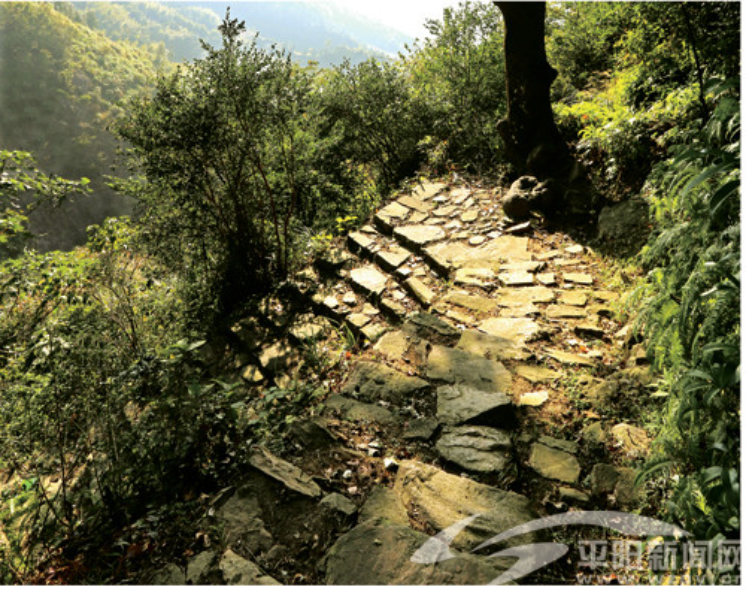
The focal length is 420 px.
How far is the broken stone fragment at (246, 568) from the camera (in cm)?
201.0
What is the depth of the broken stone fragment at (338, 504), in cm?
233.4
